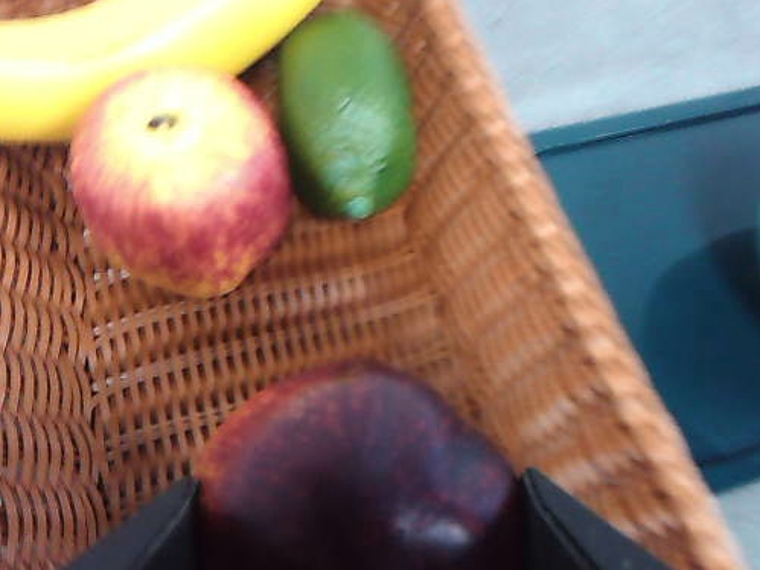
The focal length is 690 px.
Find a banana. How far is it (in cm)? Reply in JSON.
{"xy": [95, 35], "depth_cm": 23.6}
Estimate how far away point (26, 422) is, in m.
0.209
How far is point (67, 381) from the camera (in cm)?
23.2
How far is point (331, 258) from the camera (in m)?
0.270
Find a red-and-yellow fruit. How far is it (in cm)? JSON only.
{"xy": [182, 177], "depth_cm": 20.5}
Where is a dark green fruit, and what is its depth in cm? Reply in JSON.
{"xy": [348, 113], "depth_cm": 23.9}
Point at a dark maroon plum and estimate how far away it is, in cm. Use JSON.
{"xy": [361, 547], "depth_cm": 10.1}
